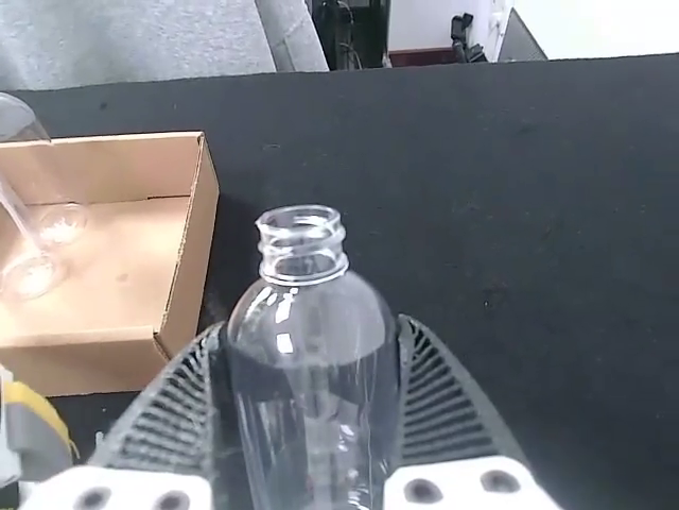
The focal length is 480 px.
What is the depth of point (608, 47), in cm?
60.5
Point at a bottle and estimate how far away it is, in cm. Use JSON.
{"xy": [312, 350], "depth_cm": 13.0}
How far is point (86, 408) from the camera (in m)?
0.244
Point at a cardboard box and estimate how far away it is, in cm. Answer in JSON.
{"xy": [121, 313], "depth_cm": 27.4}
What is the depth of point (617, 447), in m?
0.212
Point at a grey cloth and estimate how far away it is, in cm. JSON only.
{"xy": [57, 43], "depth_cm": 47.8}
